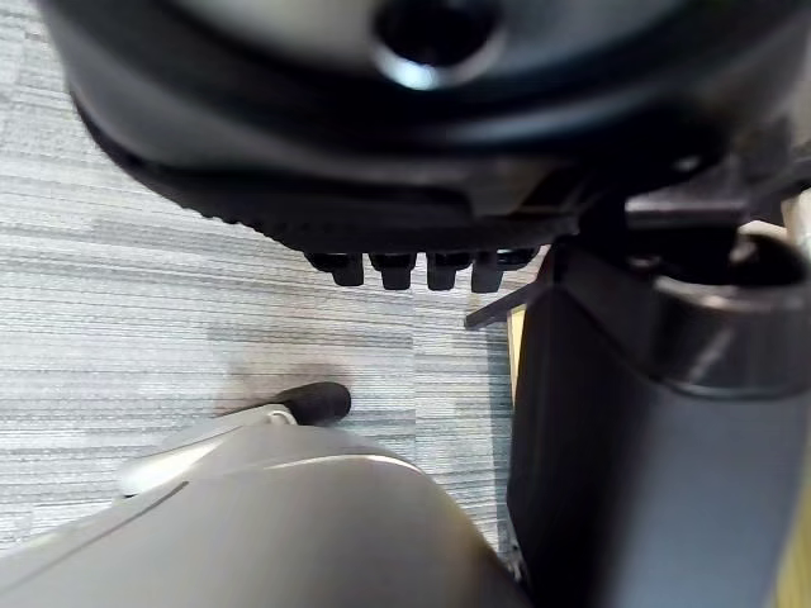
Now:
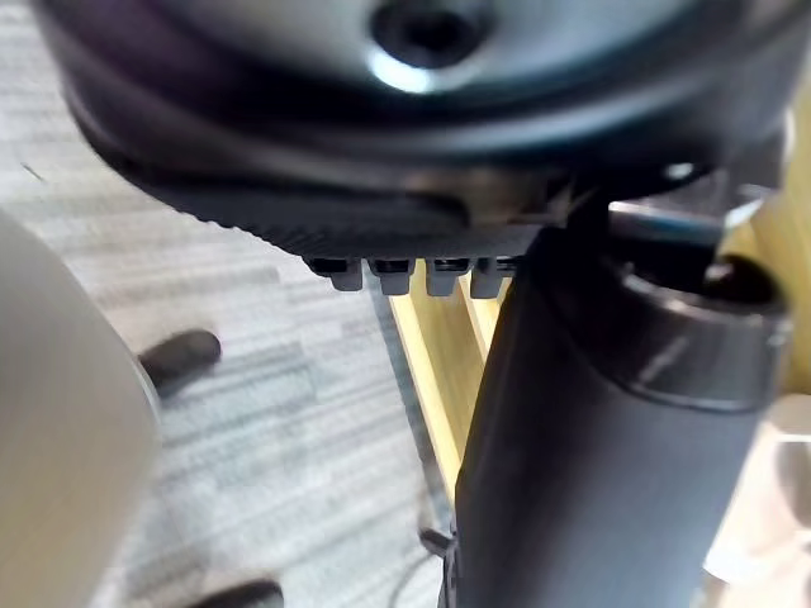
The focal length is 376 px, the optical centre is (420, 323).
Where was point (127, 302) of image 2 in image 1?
[284, 335]
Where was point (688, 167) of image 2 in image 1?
moved
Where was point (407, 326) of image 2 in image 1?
hidden
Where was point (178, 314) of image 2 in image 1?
[319, 356]
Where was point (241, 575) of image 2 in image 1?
out of view
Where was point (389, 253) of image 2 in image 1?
on the gripper
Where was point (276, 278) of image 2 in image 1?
[408, 342]
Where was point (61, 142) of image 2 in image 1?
hidden
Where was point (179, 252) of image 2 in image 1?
[337, 301]
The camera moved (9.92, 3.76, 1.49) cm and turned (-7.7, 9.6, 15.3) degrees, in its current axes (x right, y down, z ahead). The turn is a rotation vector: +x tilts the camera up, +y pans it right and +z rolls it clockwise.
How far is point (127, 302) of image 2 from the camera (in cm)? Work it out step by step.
Same point in image 1: (284, 335)
Lens distortion: small
With the camera's turn undone = (284, 335) rotated by (7.7, -9.6, -15.3) degrees = (210, 331)
Shift in x = 210 - 127 = 83 px
Pixels from centre = 210 - 420 = -210 px
Depth = (focal length * move right - pixels from centre * move ahead) / shift = (376 * 9.92 - (-210) * 1.49) / 83 = (3729.92 - (-312.9)) / 83 = 4042.82 / 83 = 48.7 cm
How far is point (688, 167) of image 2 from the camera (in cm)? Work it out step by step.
Same point in image 1: it moved, so can't triangulate
Estimated depth: about 4.7 cm
